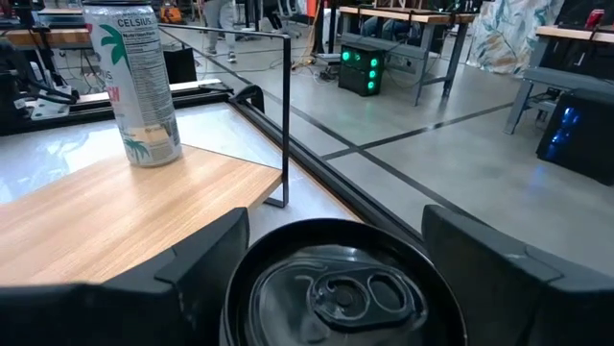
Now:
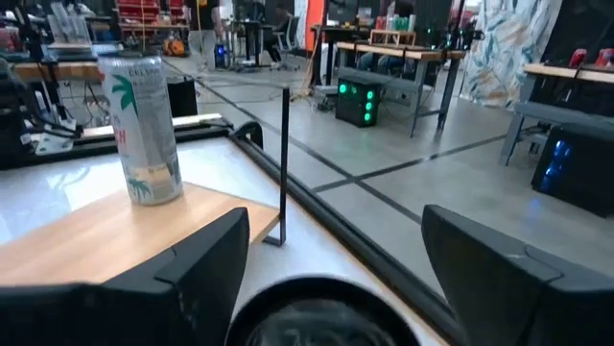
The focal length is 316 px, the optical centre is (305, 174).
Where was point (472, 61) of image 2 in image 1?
[481, 25]
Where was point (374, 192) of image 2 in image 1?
[377, 161]
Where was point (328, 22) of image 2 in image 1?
out of view
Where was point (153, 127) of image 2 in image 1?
[148, 83]
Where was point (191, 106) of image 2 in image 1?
[190, 72]
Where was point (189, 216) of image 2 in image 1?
[189, 178]
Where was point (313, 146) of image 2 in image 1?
[315, 115]
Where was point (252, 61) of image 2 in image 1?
[252, 28]
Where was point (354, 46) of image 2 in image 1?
[358, 10]
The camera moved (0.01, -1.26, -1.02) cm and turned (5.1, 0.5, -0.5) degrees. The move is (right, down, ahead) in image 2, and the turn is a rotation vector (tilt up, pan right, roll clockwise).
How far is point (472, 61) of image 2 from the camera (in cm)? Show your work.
In image 1: (481, 25)
Lens distortion: small
Corrected for the turn = (481, 25) rotated by (-5.1, -0.5, 0.5) degrees = (472, 60)
Disparity in y = 60 − 61 = -1 px, too small to triangulate
Depth by eye ≈ 521.4 cm
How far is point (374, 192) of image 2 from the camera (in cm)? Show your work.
In image 1: (377, 161)
Lens distortion: small
Corrected for the turn = (377, 161) rotated by (-5.1, -0.5, 0.5) degrees = (374, 190)
Disparity in y = 190 − 192 = -2 px, too small to triangulate
Depth by eye ≈ 213.7 cm
